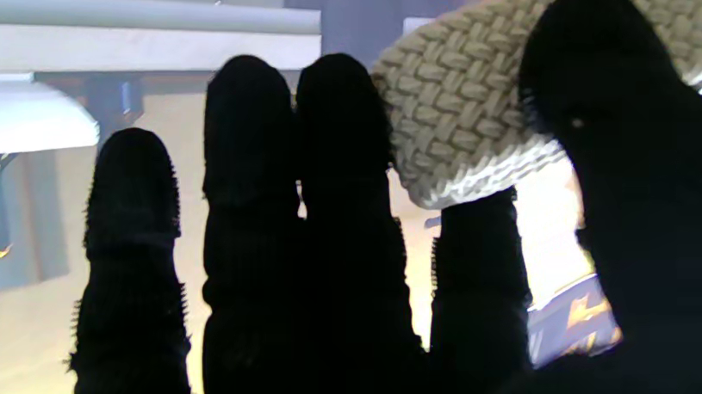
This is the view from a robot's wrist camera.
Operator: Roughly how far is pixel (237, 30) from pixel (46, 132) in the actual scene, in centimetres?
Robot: Approximately 14.1 cm.
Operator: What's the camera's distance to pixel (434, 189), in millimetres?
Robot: Approximately 96 mm.
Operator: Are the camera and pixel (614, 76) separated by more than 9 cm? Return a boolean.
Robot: False
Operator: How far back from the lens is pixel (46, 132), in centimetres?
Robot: Approximately 28.4 cm.
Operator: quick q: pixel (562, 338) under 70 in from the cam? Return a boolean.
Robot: True
